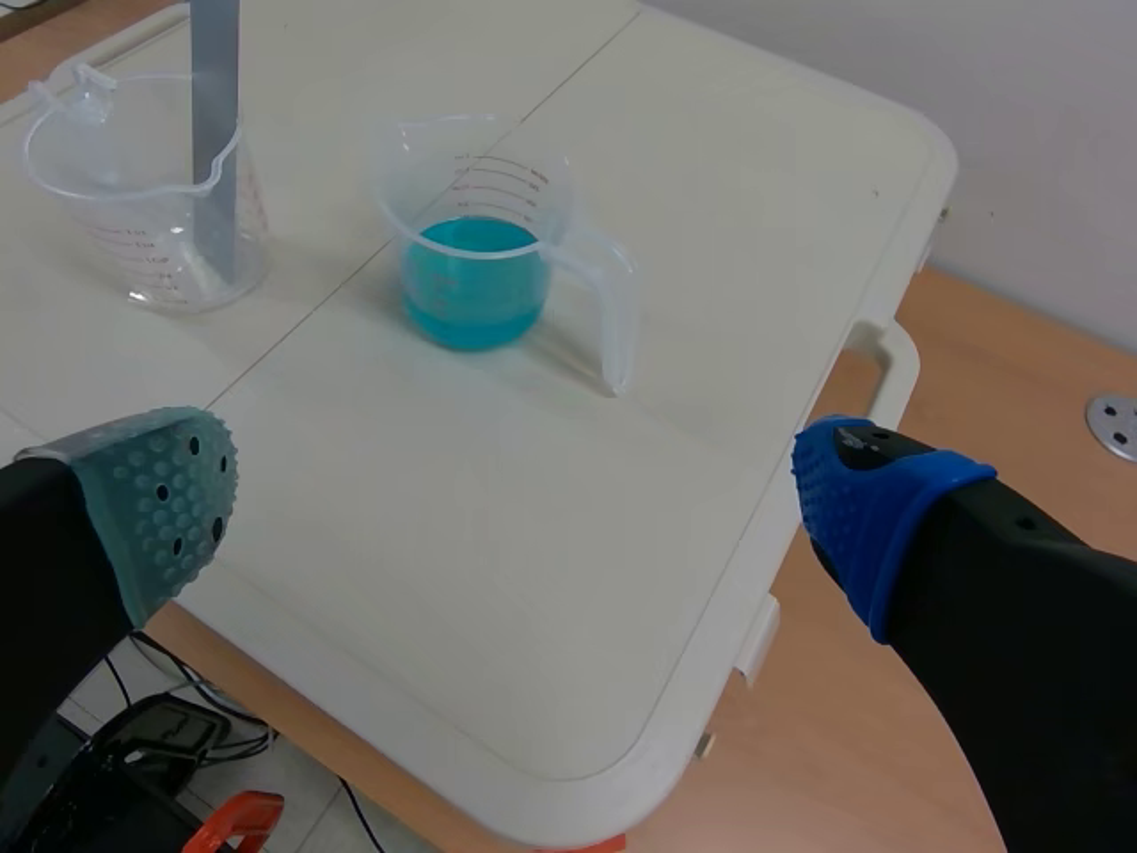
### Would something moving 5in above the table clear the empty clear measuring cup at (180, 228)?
yep

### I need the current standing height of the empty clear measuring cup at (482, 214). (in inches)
3.2

